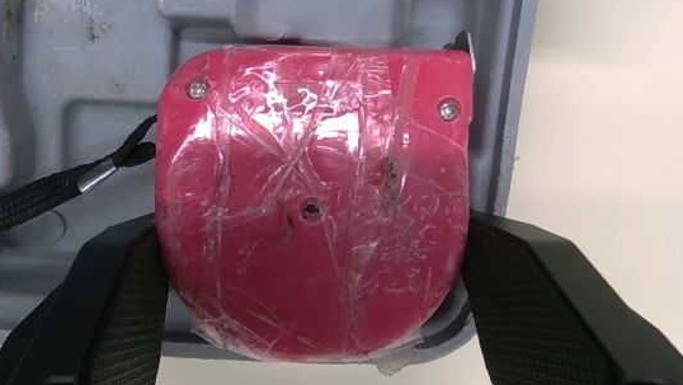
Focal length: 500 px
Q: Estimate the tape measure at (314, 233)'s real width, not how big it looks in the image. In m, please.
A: Probably around 0.056 m.
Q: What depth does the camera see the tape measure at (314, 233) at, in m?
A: Its depth is about 0.086 m.
